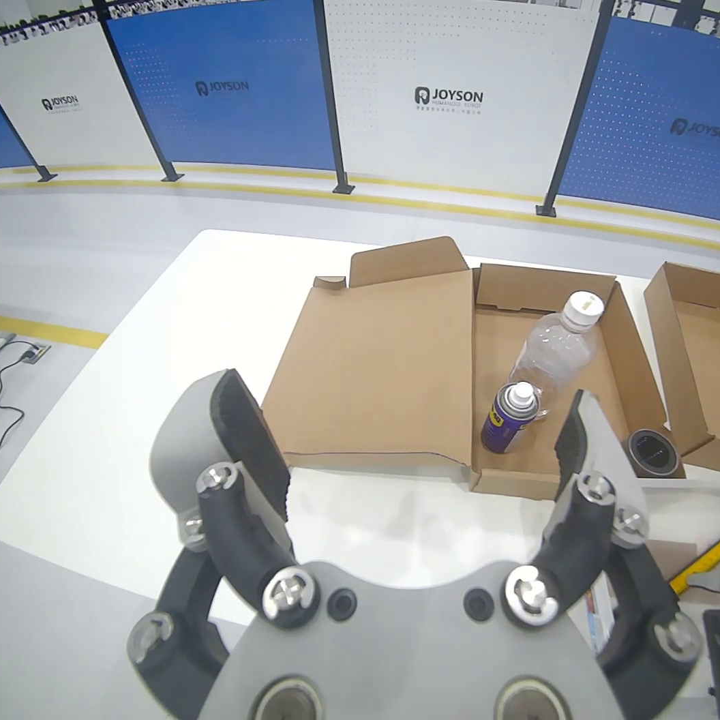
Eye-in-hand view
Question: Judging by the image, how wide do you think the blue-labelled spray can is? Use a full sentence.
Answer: The real width of the blue-labelled spray can is roughly 38mm.

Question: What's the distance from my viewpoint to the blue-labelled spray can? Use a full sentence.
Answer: From the viewpoint of this photo, the blue-labelled spray can is 319mm away.

